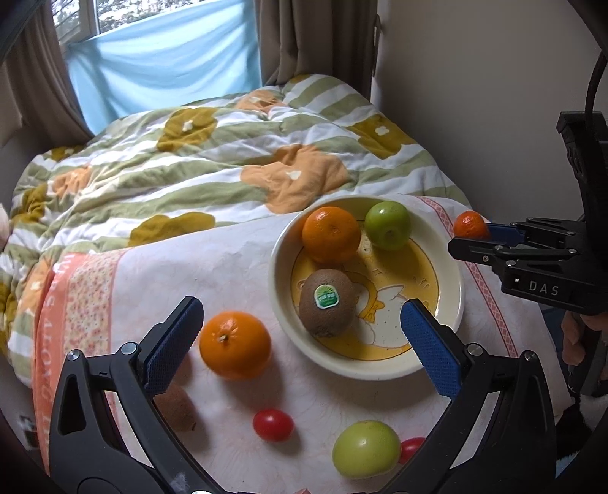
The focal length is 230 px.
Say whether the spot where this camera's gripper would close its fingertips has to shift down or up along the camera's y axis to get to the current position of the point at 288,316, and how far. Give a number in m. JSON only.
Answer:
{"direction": "down", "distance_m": 0.036}

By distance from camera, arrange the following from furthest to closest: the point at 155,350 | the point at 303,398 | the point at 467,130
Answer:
the point at 467,130 > the point at 303,398 > the point at 155,350

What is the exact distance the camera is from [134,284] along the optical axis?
0.224 meters

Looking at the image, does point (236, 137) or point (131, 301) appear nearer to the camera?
point (131, 301)

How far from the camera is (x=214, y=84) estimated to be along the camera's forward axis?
106.1cm

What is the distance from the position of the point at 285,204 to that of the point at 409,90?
85.0 cm

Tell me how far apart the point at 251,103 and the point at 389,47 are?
75.7cm

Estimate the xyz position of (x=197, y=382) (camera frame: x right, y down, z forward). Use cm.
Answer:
(-9.8, 14.0, 16.9)

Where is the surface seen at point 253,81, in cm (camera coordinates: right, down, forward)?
(-28.4, -86.1, 111.3)

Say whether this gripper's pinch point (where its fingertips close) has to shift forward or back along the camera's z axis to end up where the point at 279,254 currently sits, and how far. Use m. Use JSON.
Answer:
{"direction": "forward", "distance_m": 0.089}

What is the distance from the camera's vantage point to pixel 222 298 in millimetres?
223

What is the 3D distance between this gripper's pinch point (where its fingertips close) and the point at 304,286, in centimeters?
6.5

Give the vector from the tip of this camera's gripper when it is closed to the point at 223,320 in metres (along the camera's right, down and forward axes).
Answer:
(-0.063, 0.035, 0.038)

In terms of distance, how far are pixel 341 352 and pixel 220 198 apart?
46.9 centimetres

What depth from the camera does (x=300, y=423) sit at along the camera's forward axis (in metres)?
0.151

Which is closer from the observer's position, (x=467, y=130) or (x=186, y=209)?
(x=186, y=209)

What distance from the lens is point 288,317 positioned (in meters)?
0.186

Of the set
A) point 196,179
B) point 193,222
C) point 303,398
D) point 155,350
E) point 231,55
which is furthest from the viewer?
point 231,55

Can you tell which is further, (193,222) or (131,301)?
(193,222)

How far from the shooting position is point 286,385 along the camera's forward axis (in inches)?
6.86

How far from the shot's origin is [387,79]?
3.159ft

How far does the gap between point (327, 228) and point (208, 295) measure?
140 millimetres

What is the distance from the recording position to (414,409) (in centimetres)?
15.2

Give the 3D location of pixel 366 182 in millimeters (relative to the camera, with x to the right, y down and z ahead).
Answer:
(167, -132, 594)

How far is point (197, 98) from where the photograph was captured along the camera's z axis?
3.534 ft

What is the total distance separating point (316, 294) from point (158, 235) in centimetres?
47.4

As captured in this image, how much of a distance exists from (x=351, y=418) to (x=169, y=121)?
1012mm
